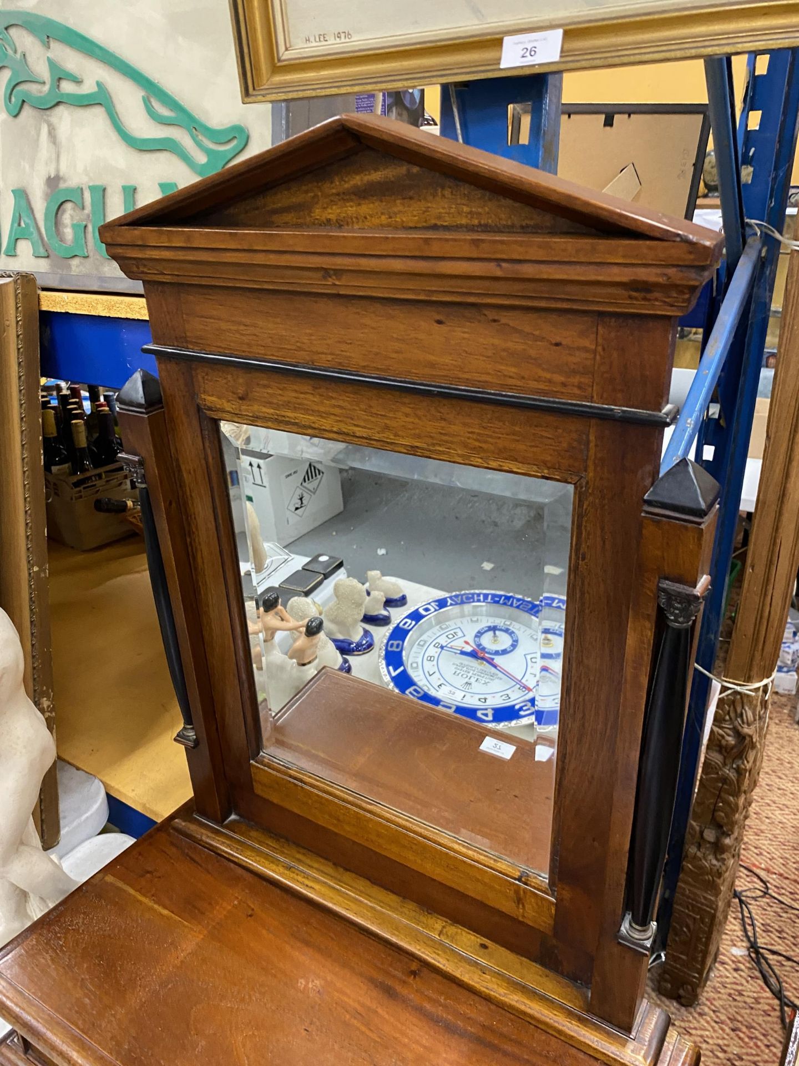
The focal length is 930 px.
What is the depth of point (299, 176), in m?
0.620
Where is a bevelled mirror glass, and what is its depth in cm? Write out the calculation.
Location: (409, 627)
Edges: (294, 435), (546, 866)
Size in the image = √((546 - 294)² + (866 - 435)²) = 499 px
Real size ≈ 43.0 cm
Depth = focal length · real size / size in the image = 930 · 43.0 / 499 = 80.1 cm
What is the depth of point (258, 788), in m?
0.865
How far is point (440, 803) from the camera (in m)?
0.804
